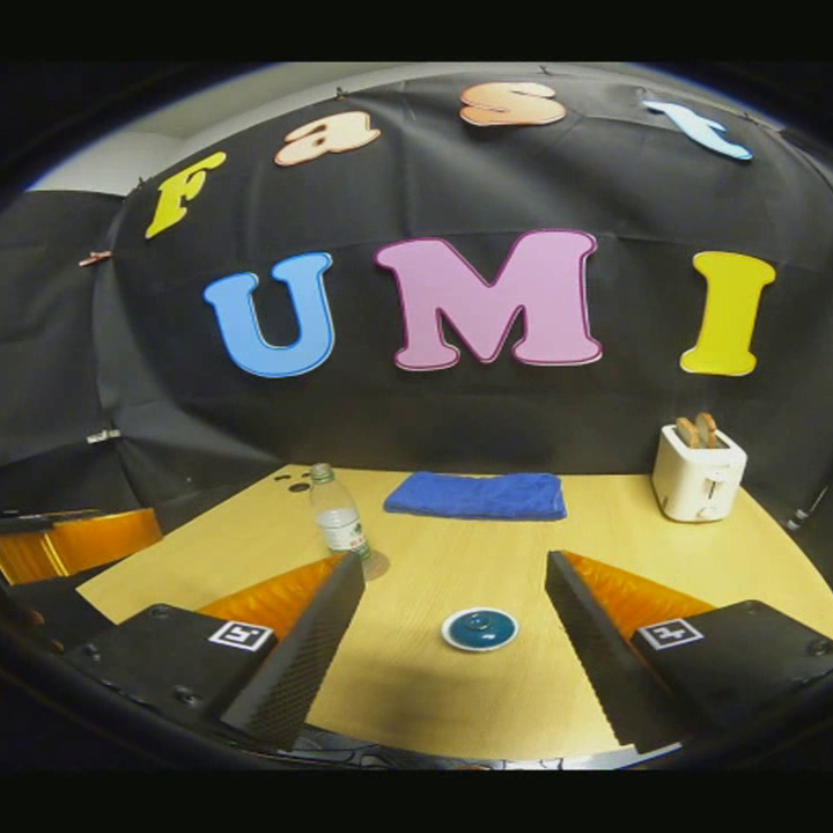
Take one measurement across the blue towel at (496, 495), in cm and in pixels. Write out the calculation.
Physical size: about 35.3 cm
Endpoints: (390, 495), (562, 496)
Apparent size = sqrt((562 - 390)^2 + (496 - 495)^2) = 172 px
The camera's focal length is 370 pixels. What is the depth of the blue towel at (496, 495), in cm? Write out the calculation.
Depth = focal length * physical size / apparent size = 370 * 35.3 / 172 = 75.9 cm
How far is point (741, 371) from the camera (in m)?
0.559
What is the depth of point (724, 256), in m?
0.471
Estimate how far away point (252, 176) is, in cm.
57.0
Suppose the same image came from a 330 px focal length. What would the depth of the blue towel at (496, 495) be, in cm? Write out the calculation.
Depth = focal length * physical size / apparent size = 330 * 35.3 / 172 = 67.7 cm
